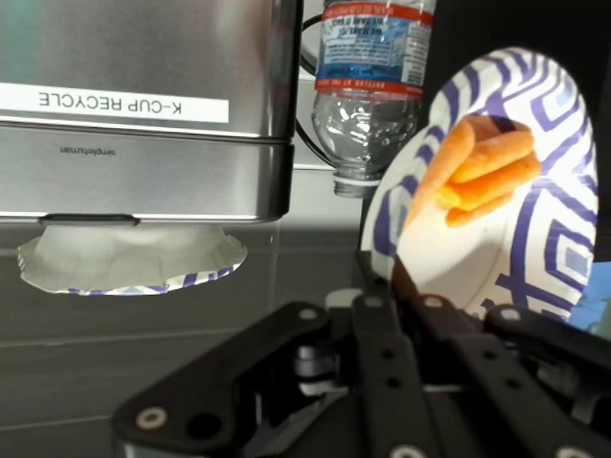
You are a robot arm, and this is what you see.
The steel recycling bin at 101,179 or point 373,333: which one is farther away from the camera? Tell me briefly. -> The steel recycling bin at 101,179, I'd say.
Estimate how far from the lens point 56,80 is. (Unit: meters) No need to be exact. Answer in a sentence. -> The camera is 0.22 m from point 56,80.
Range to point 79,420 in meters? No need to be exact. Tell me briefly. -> Estimated at 0.56 m.
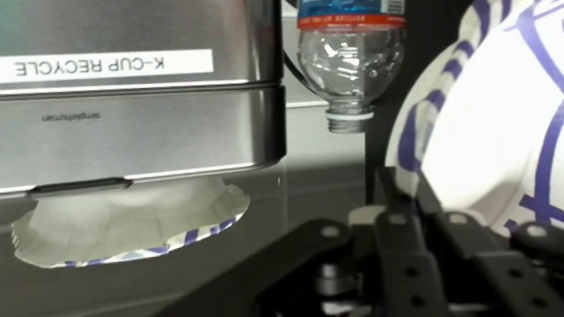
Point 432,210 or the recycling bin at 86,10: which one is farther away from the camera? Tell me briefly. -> The recycling bin at 86,10, I'd say.
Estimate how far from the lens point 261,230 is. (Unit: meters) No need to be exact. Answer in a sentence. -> The camera is 0.59 m from point 261,230.
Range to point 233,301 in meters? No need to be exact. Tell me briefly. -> Estimated at 0.10 m.
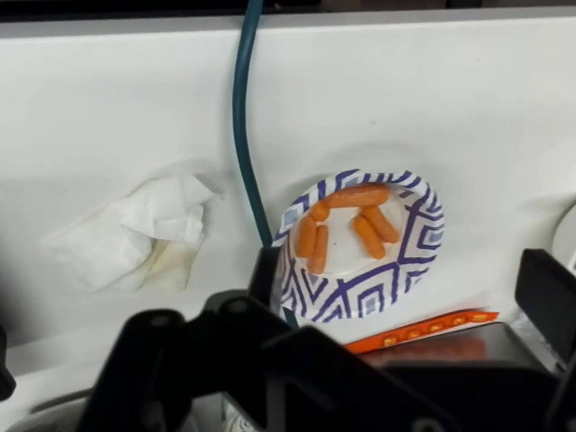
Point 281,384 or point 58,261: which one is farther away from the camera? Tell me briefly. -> Point 58,261, I'd say.
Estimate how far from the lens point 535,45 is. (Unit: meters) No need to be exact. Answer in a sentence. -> The camera is 0.31 m from point 535,45.
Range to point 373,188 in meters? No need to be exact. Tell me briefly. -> Estimated at 0.34 m.
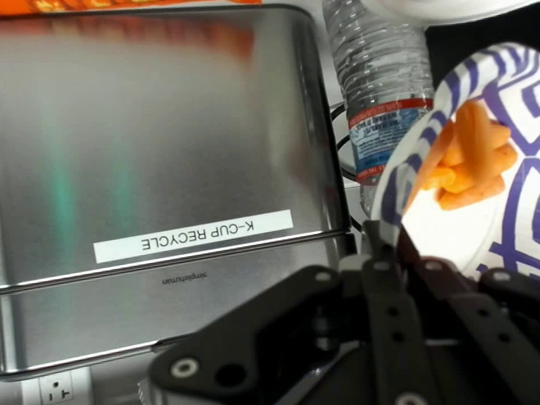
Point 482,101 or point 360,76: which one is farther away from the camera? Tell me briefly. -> Point 360,76, I'd say.
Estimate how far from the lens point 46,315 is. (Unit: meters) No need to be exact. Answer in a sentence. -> The camera is 0.25 m from point 46,315.
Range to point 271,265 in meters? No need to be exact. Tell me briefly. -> Estimated at 0.27 m.
